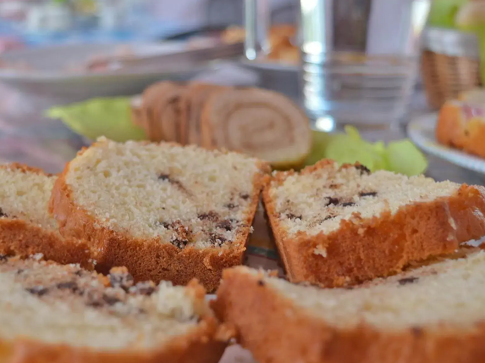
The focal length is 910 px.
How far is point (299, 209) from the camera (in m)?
0.424
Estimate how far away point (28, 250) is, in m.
0.378
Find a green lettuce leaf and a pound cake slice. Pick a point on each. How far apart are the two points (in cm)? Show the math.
Green lettuce leaf: pixel (367, 151), depth: about 49.8 cm
Pound cake slice: pixel (368, 222), depth: about 38.3 cm
Gap in the image plane: about 4.3 cm
Depth gap = 49.8 - 38.3 = 11.5 cm
Distance = sqrt(gap in the image plane^2 + depth gap^2) = sqrt(4.3^2 + 11.5^2) = 12.3 cm
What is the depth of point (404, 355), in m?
0.323
